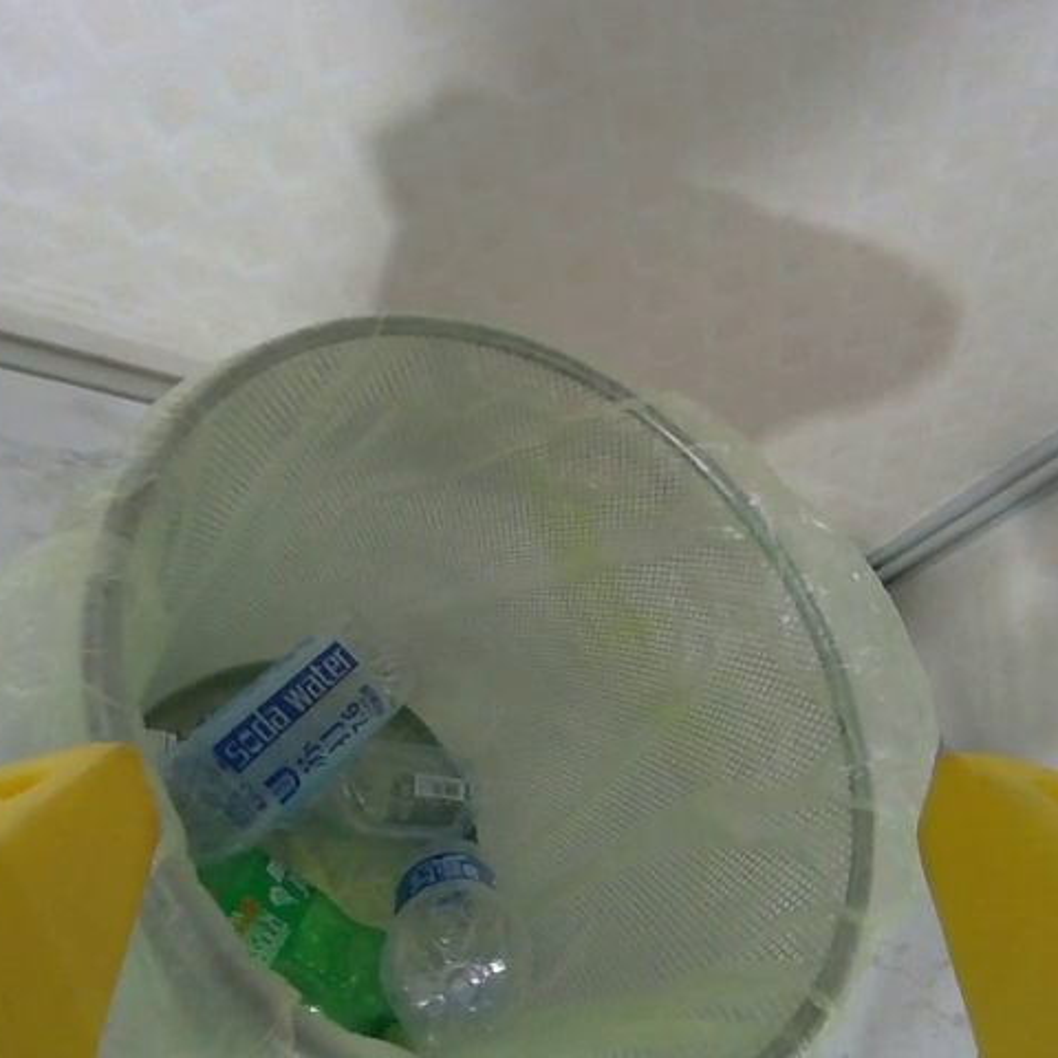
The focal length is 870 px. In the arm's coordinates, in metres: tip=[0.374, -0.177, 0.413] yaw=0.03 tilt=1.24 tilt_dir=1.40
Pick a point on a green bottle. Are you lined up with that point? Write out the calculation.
Green bottle: at (294, 926)
Spot straight below the gripper: (242, 973)
Gap right in the image ≈ 0.072 m
Gap up in the image ≈ 0.061 m
Image right, in the arm's axes = (cos(yaw), sin(yaw)) = (cos(0.03), sin(0.03)) = (1.000, 0.030)
Image up, in the arm's axes = (-sin(yaw), cos(yaw)) = (-0.030, 1.000)
Move = gap right · image right + gap up · image up = 0.072 · (1.000, 0.030) + 0.061 · (-0.030, 1.000) = (0.070, 0.063) m
New position = tip + move = (0.374, -0.177) + (0.070, 0.063) = (0.444, -0.114) m
Distance to move = √(0.070² + 0.063²) = 0.094 m
Lined up (within 0.02 m)? 0.094 ≥ 0.02, so no
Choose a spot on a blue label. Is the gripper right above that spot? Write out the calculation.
Blue label: at (439, 869)
Spot straight below the gripper: (242, 973)
Gap right in the image ≈ 0.129 m
Gap up in the image ≈ 0.089 m
Image right, in the arm's axes = (cos(yaw), sin(yaw)) = (cos(0.03), sin(0.03)) = (1.000, 0.030)
Image up, in the arm's axes = (-sin(yaw), cos(yaw)) = (-0.030, 1.000)
Move = gap right · image right + gap up · image up = 0.129 · (1.000, 0.030) + 0.089 · (-0.030, 1.000) = (0.126, 0.093) m
New position = tip + move = (0.374, -0.177) + (0.126, 0.093) = (0.500, -0.084) m
Distance to move = √(0.126² + 0.093²) = 0.157 m
Lined up (within 0.02 m)? 0.157 ≥ 0.02, so no
